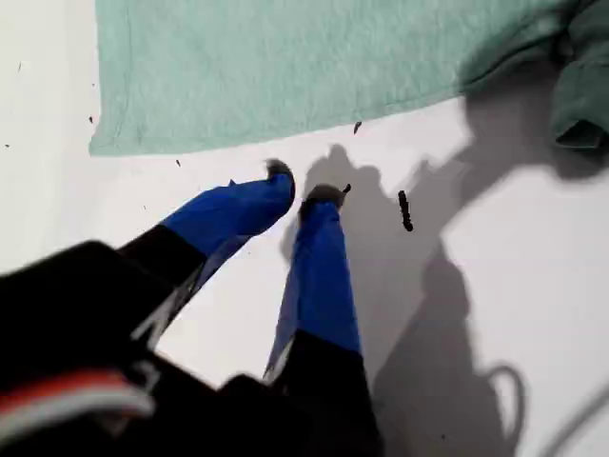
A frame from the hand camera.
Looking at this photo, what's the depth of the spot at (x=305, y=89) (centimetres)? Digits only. 19.5
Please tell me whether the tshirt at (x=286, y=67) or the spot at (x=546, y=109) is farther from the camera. tshirt at (x=286, y=67)
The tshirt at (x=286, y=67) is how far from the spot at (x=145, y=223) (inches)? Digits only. 4.6
